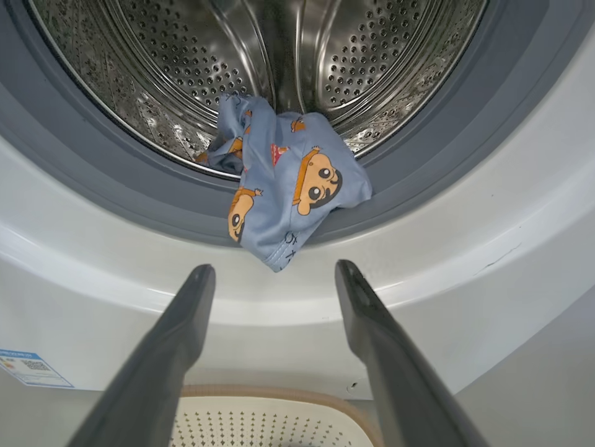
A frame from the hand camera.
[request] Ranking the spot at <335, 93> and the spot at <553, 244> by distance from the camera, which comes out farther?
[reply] the spot at <335, 93>
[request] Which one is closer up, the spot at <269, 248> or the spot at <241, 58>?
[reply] the spot at <269, 248>
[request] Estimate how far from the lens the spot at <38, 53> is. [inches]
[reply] 7.1 in
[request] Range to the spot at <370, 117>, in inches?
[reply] 20.9 in
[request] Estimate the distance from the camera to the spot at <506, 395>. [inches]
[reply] 18.4 in
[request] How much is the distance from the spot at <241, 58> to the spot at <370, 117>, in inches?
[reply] 9.4 in
